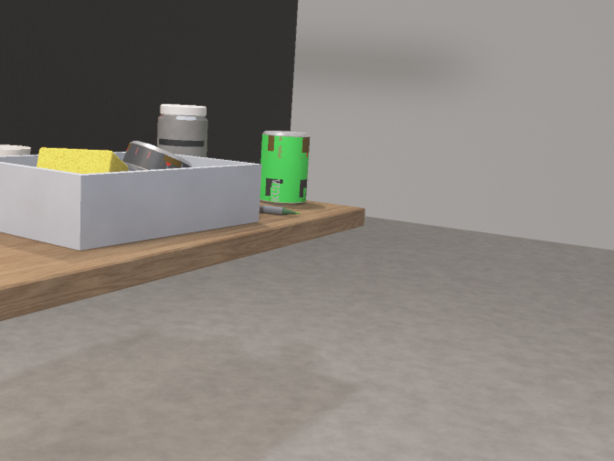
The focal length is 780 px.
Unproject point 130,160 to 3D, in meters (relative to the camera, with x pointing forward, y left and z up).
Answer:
(0.945, 0.217, 0.086)

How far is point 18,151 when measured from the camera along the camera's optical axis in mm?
994

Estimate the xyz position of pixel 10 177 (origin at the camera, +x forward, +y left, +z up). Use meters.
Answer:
(0.815, 0.316, 0.056)

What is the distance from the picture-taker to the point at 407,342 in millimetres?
2818

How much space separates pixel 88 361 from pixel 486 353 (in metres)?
1.36

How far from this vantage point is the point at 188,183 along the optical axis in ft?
2.92

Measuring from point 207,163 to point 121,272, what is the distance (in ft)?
1.09

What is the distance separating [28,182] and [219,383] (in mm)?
1571

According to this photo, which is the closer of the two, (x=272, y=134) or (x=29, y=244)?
(x=29, y=244)

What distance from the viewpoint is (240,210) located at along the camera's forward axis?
980 millimetres

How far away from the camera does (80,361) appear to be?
238.5cm

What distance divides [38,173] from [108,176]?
0.242ft

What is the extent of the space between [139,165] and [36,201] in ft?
0.55

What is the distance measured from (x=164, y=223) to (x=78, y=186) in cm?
13.0

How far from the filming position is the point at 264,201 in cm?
120.2

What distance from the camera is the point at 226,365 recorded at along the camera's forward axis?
8.027 feet

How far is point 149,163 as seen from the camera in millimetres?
935

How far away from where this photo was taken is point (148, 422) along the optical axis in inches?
78.20

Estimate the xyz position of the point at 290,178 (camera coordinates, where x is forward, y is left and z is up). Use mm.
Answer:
(1184, 26, 79)
